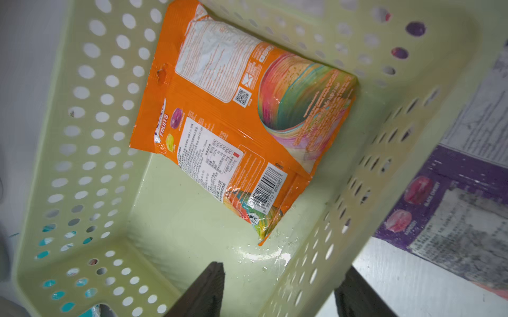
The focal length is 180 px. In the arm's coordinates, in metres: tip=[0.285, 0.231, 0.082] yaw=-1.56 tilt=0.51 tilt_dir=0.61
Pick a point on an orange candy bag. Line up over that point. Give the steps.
Orange candy bag: pixel (244, 111)
Going straight down, the gripper lands at: (290, 220)
Offset right in the picture ≈ -0.031 m
Offset up in the picture ≈ 0.087 m
Picture right, in the arm's axes = (cos(yaw), sin(yaw)) = (cos(-1.56), sin(-1.56)) = (0.011, -1.000)
Picture up, in the arm's axes = (-sin(yaw), cos(yaw)) = (1.000, 0.011)
Move = offset right × picture right + offset up × picture up = -0.031 × (0.011, -1.000) + 0.087 × (1.000, 0.011) = (0.087, 0.032) m
Target = tip + move = (0.285, 0.231) + (0.087, 0.032) = (0.372, 0.263) m
Length of the move = √(0.087² + 0.032²) = 0.093 m
Lined up already (within 0.02 m)? 0.093 ≥ 0.02, so no
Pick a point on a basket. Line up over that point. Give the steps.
Basket: pixel (126, 229)
Going straight down, the gripper lands at: (290, 220)
Offset right in the picture ≈ -0.215 m
Offset up in the picture ≈ -0.035 m
Picture right, in the arm's axes = (cos(yaw), sin(yaw)) = (cos(-1.56), sin(-1.56)) = (0.011, -1.000)
Picture up, in the arm's axes = (-sin(yaw), cos(yaw)) = (1.000, 0.011)
Move = offset right × picture right + offset up × picture up = -0.215 × (0.011, -1.000) + (-0.035) × (1.000, 0.011) = (-0.037, 0.215) m
Target = tip + move = (0.285, 0.231) + (-0.037, 0.215) = (0.248, 0.446) m
Length of the move = √((-0.037)² + 0.215²) = 0.218 m
Lined up already (within 0.02 m)? 0.218 ≥ 0.02, so no
